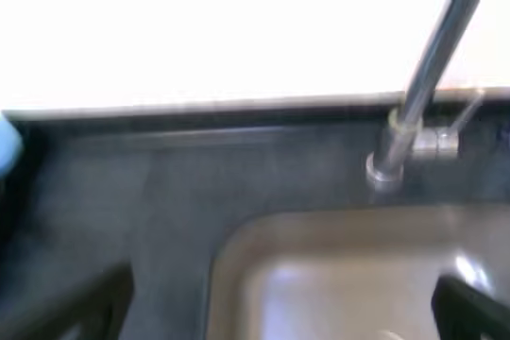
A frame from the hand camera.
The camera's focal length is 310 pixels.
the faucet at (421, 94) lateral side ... right
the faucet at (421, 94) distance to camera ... 29 centimetres
